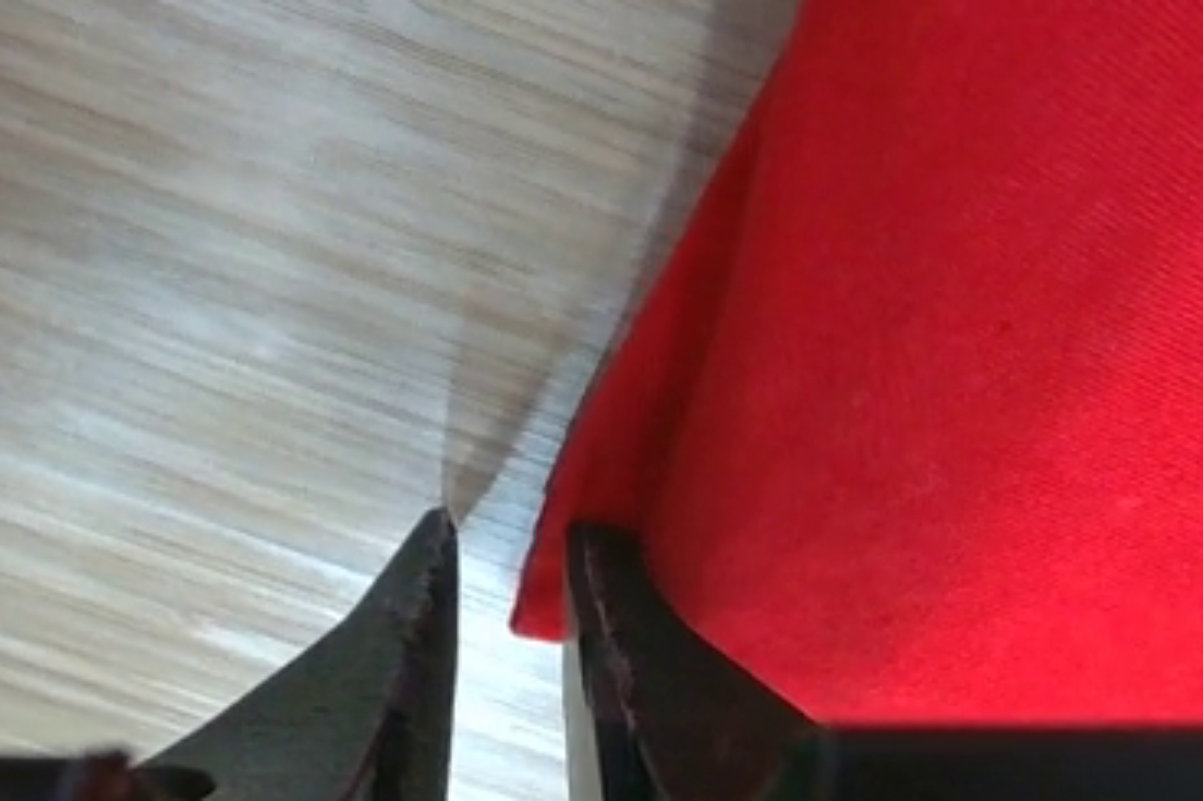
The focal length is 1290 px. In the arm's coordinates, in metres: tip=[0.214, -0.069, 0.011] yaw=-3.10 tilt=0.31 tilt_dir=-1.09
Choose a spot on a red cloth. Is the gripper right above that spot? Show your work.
Red cloth: pixel (1106, 357)
Spot straight below the gripper: (522, 531)
Error right in the picture ≈ 0.056 m
Error up in the picture ≈ 0.035 m
Picture right, in the arm's axes = (cos(yaw), sin(yaw)) = (cos(-3.10), sin(-3.10)) = (-0.999, -0.042)
Picture up, in the arm's axes = (-sin(yaw), cos(yaw)) = (0.042, -0.999)
Move = error right × picture right + error up × picture up = 0.056 × (-0.999, -0.042) + 0.035 × (0.042, -0.999) = (-0.054, -0.037) m
Goal = tip + move = (0.214, -0.069) + (-0.054, -0.037) = (0.160, -0.106) m
Distance to move = √((-0.054)² + (-0.037)²) = 0.065 m
Lined up (within 0.02 m)? 0.065 ≥ 0.02, so no
